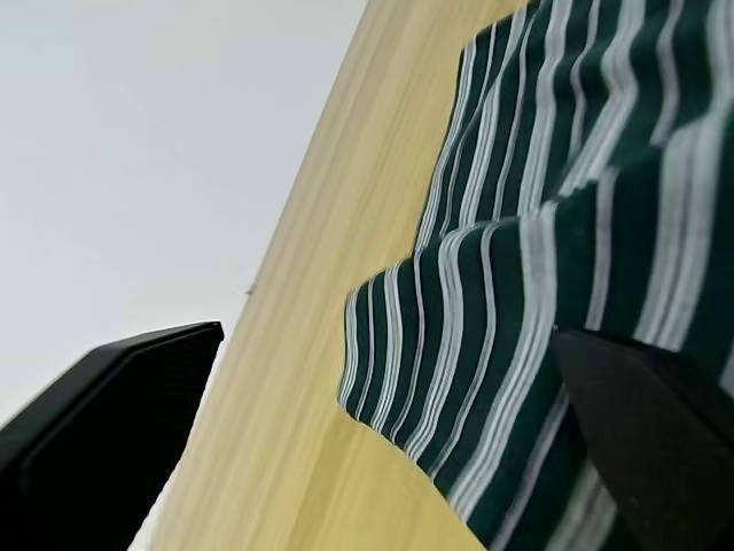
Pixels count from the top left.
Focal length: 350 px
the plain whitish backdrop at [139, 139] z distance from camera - 0.52 m
